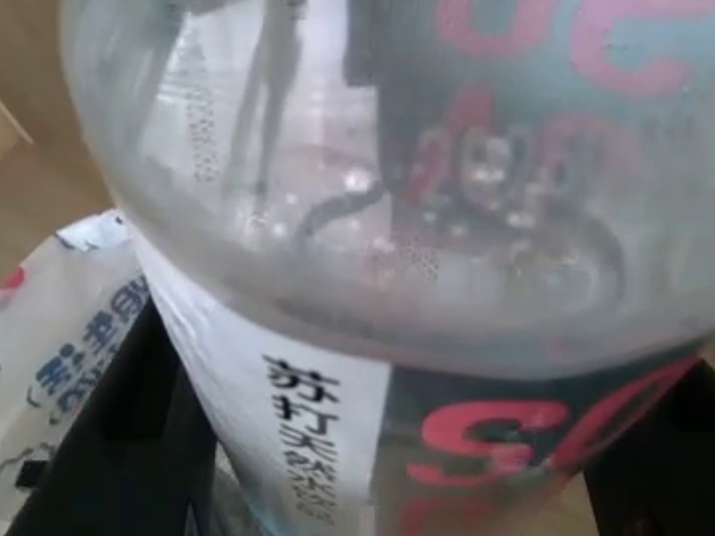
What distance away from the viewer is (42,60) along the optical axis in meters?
0.526

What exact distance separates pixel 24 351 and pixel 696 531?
33.5 centimetres

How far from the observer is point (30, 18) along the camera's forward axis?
509 mm

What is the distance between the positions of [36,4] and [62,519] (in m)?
0.549

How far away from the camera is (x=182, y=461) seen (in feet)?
0.254

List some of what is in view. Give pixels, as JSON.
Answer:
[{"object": "bottle", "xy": [488, 216]}]

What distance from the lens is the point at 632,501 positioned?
8.4cm

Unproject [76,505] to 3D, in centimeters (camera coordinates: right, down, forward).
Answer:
(-3.1, 2.7, 7.1)

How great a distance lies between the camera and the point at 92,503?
7.1 cm

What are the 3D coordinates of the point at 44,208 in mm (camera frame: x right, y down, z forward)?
(-248, -47, 502)

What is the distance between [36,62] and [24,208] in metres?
0.123

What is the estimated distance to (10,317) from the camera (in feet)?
1.066

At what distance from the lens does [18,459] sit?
327 mm

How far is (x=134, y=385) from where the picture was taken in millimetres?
87

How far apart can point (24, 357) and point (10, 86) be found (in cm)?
29.0
